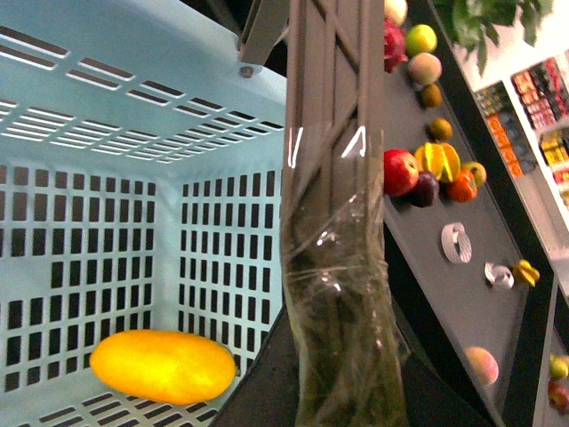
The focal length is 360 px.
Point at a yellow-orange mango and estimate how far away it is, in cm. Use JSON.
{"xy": [163, 365], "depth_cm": 27.6}
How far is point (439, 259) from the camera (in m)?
0.86
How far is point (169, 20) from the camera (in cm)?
12.4
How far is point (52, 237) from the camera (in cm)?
27.5
